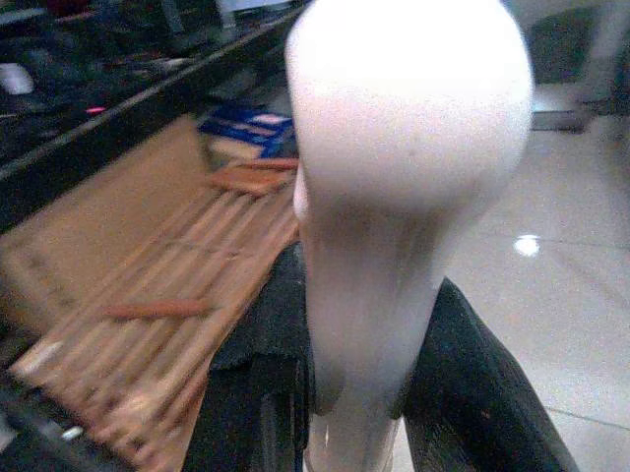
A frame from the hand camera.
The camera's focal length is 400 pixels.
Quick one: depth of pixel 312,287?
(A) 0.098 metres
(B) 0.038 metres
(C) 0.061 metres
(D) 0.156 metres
(C) 0.061 metres
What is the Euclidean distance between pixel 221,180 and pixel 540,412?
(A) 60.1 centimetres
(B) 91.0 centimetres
(B) 91.0 centimetres
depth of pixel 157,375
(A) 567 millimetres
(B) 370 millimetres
(A) 567 millimetres
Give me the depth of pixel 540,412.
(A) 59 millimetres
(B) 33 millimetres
(A) 59 millimetres
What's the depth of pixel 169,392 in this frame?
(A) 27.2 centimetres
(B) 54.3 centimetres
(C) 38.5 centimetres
(B) 54.3 centimetres
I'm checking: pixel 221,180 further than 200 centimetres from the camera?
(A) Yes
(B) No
(B) No
